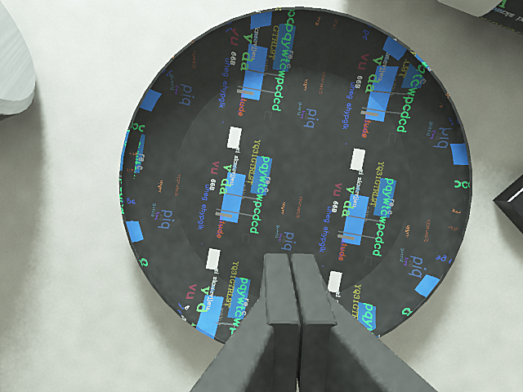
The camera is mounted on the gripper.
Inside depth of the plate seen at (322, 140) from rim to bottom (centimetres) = 1.4
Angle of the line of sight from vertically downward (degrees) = 3
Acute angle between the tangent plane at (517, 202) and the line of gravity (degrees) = 89
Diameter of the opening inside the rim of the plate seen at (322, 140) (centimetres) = 14.7
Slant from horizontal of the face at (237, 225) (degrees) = 0
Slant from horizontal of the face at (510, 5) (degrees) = 82
